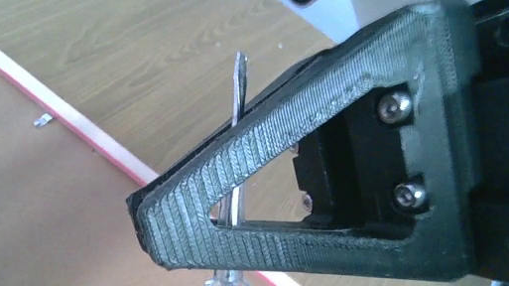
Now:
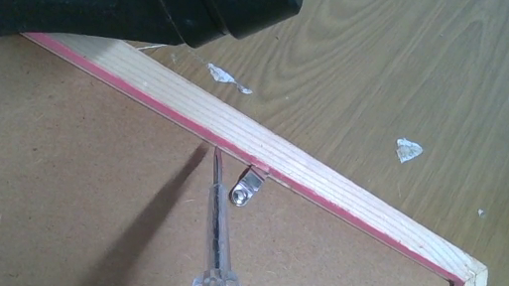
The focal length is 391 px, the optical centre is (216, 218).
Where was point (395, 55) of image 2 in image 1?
hidden
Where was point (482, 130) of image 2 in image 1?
out of view
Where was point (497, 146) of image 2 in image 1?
out of view
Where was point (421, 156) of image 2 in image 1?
out of view
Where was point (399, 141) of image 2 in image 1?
out of view
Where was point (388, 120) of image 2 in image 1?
out of view
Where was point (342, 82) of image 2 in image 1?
hidden
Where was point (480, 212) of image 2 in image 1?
out of view
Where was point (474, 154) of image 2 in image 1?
out of view
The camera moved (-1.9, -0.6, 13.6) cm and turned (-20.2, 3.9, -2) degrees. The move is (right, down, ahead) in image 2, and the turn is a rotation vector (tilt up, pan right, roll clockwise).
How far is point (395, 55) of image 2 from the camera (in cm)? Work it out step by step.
Same point in image 1: hidden, so can't triangulate
Depth by eye: about 21.4 cm
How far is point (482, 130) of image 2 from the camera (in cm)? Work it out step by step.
Same point in image 1: out of view, so can't triangulate
Depth by eye: about 23.1 cm
